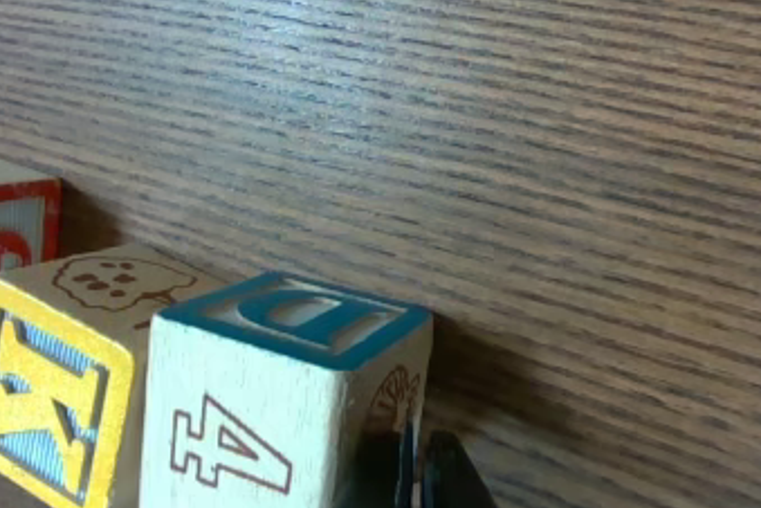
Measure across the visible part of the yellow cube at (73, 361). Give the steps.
Actual size ≈ 3.9 cm
Edges: (24, 488), (118, 247)
Size in the image = √((118 − 24)² + (488 − 247)²) = 259 px
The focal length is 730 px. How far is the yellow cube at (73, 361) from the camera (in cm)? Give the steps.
Depth = focal length × actual size / size in the image = 730 × 3.9 / 259 = 11.0 cm
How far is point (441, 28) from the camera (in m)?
0.106
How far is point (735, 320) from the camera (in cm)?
9.4
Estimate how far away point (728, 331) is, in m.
0.095
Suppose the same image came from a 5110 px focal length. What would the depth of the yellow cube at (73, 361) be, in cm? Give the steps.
Depth = focal length × actual size / size in the image = 5110 × 3.9 / 259 = 76.9 cm
